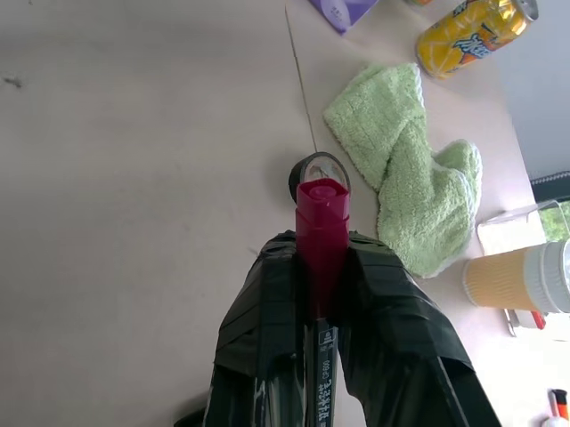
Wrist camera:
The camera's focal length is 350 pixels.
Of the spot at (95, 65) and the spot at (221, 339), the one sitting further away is the spot at (95, 65).
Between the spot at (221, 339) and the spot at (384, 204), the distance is 0.27 metres.
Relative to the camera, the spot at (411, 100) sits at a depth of 0.31 metres.
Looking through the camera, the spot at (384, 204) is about 0.31 metres away.
